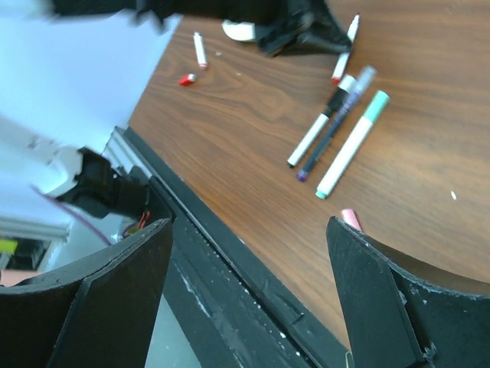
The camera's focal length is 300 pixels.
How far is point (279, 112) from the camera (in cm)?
39.6
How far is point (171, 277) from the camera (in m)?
0.444
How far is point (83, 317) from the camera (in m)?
0.071
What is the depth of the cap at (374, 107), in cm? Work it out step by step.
Physical size ≈ 3.1 cm
Edge pixels: (367, 119), (385, 93)
Size in the image = √((385 - 367)² + (119 - 93)²) = 32 px
Depth = focal length · physical size / size in the image = 300 · 3.1 / 32 = 29.1 cm
